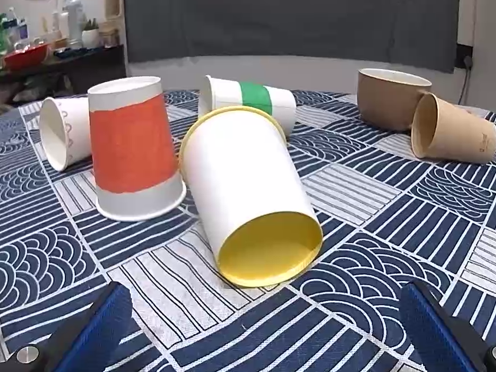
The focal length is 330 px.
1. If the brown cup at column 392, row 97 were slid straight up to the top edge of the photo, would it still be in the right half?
Yes
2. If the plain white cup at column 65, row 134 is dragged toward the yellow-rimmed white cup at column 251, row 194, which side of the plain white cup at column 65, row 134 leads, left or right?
Right
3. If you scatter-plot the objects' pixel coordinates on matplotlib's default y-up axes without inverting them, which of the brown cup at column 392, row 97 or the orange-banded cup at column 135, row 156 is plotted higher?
The orange-banded cup
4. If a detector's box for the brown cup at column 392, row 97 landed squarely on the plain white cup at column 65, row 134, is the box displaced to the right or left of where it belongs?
Left
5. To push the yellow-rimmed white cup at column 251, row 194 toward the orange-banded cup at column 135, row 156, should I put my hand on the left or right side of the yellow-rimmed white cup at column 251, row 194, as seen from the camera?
Right
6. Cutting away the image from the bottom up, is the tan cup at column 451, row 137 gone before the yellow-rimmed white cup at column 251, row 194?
No
